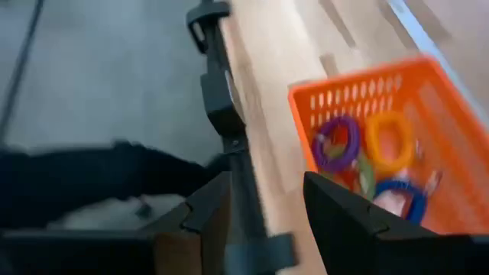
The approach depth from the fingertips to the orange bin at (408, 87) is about 0.11 metres.
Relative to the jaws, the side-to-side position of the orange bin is 0.12 metres right.
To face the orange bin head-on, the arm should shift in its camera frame up.
